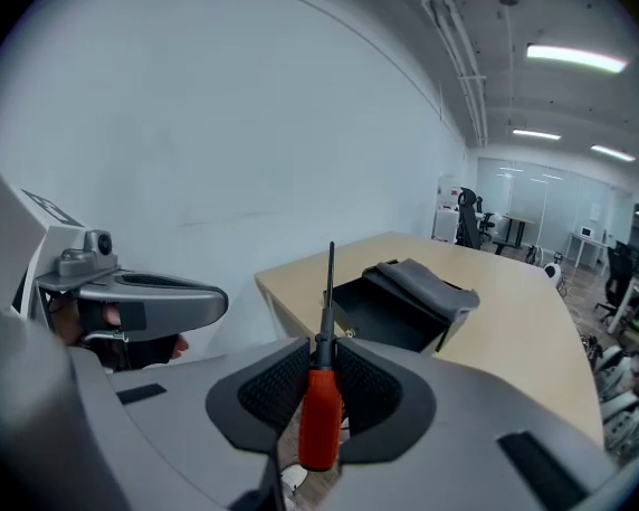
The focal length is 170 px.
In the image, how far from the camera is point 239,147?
490 mm

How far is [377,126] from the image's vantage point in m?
0.864

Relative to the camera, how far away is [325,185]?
754mm

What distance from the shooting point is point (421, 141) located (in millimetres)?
1251

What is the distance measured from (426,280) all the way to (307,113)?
2.535ft

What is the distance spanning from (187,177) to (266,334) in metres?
0.710

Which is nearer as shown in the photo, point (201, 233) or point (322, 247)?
point (201, 233)

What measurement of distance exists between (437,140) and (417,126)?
0.615m

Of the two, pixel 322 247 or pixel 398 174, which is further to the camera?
pixel 398 174

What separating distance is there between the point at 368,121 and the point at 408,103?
0.694m

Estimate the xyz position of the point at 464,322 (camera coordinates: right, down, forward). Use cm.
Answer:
(33.4, 16.0, 30.2)

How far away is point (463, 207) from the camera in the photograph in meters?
1.109

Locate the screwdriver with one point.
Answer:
(322, 413)

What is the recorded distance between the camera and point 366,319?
357mm

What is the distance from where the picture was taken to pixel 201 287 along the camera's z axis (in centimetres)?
11.4

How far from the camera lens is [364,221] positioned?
3.275 feet

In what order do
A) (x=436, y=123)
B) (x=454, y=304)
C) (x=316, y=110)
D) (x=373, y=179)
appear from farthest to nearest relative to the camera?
1. (x=436, y=123)
2. (x=373, y=179)
3. (x=316, y=110)
4. (x=454, y=304)

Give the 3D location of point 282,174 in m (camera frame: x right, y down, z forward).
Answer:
(-0.149, -0.314, 0.616)
